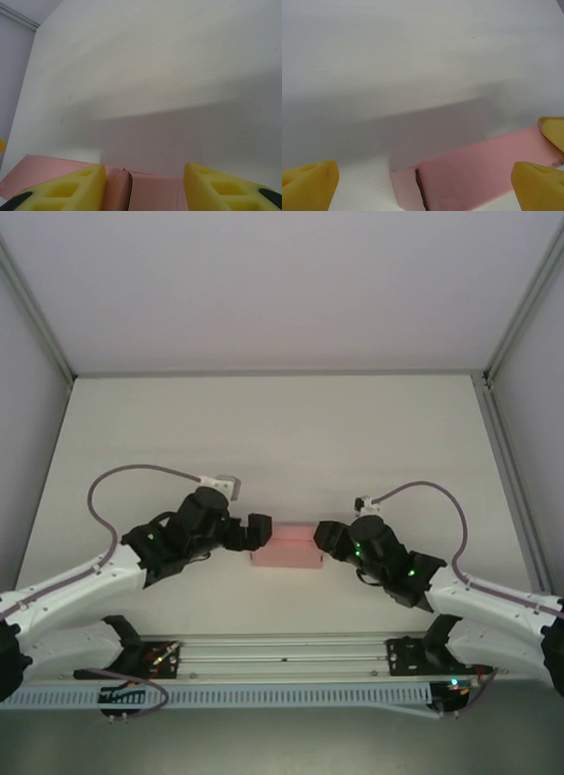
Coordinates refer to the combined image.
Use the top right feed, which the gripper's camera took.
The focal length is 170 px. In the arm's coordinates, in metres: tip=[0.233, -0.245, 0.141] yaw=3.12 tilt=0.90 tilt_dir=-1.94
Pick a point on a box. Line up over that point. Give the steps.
Box: at (471, 169)
Where the gripper would land: (382, 170)
Error right in the image ≈ 0.047 m
Error up in the image ≈ 0.001 m
Image right, in the arm's axes = (cos(yaw), sin(yaw)) = (cos(3.12), sin(3.12)) = (-1.000, 0.022)
Image up, in the arm's axes = (-sin(yaw), cos(yaw)) = (-0.022, -1.000)
Move = error right * image right + error up * image up = 0.047 * (-1.000, 0.022) + 0.001 * (-0.022, -1.000) = (-0.047, 0.000) m
Target = tip + move = (0.233, -0.245) + (-0.047, 0.000) = (0.186, -0.245) m
Distance to move = sqrt((-0.047)^2 + 0.000^2) = 0.047 m
Lined up to begin with (within 0.02 m)? 0.047 >= 0.02, so no
